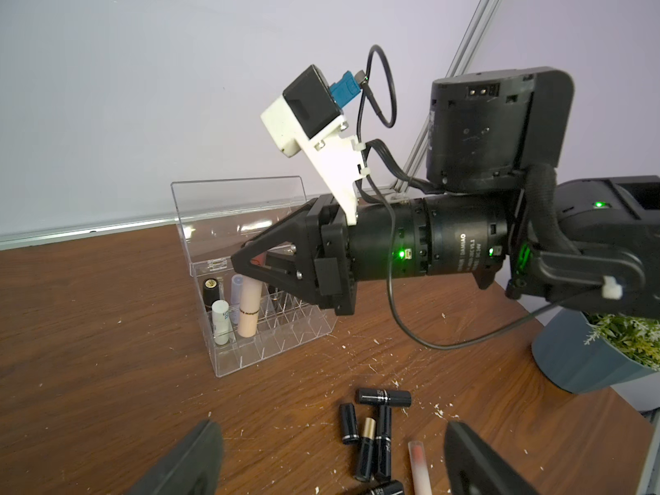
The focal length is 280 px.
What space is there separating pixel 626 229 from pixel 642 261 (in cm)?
1.8

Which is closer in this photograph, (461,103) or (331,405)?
(461,103)

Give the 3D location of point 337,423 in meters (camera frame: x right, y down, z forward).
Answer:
(0.009, 0.211, 0.340)

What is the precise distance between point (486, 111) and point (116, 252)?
511mm

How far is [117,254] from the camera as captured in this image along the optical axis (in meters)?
0.435

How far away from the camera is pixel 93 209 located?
1.530ft

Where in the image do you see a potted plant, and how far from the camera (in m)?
(602, 355), 0.395 m

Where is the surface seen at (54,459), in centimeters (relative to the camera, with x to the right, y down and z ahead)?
(-26.5, 19.0, 25.1)

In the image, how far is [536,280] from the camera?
0.171 m

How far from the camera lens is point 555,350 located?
459mm

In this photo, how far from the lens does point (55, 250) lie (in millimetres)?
412

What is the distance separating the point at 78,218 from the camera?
18.12 inches

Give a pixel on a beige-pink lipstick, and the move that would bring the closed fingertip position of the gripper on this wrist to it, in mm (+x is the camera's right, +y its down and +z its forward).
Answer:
(249,308), offset (-76, -3, 168)

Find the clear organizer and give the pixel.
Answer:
(276, 343)

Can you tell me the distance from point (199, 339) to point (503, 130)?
38.9cm

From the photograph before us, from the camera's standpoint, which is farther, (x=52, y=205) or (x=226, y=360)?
(x=52, y=205)

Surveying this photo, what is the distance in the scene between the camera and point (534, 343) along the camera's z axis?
512mm

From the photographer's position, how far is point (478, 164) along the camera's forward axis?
0.169 meters

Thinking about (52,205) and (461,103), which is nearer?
(461,103)

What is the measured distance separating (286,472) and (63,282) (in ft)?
1.249
